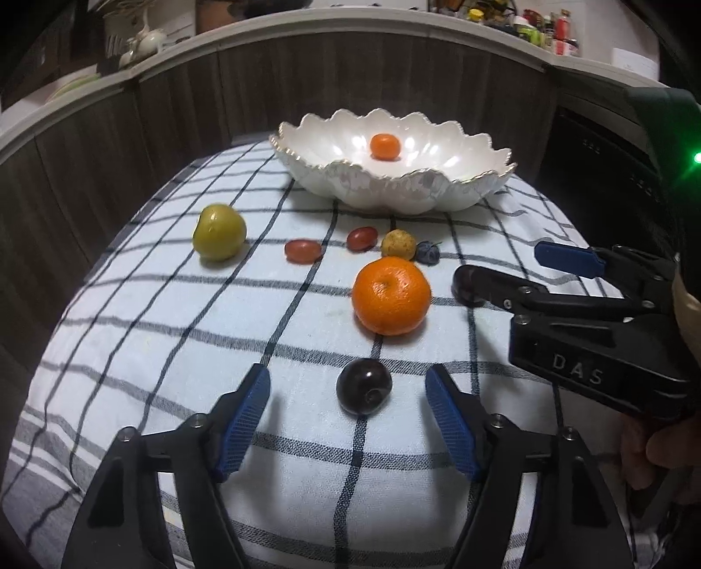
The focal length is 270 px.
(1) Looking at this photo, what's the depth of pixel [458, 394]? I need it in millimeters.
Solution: Around 85 mm.
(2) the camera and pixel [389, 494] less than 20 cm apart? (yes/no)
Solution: yes
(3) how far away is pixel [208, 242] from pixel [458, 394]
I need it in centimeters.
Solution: About 19.5 cm apart.
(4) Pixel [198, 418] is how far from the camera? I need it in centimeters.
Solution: Estimated at 6.9 cm.
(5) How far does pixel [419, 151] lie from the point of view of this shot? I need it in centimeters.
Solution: It's 35.5 cm away.
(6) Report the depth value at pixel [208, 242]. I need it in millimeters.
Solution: 187 mm.
